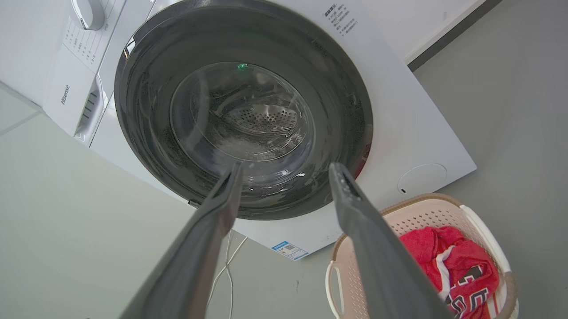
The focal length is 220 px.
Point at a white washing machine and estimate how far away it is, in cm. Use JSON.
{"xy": [202, 84], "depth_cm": 41.8}
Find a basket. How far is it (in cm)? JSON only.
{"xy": [432, 209], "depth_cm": 44.8}
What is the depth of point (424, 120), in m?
0.430
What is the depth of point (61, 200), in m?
1.125
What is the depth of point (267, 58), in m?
0.341
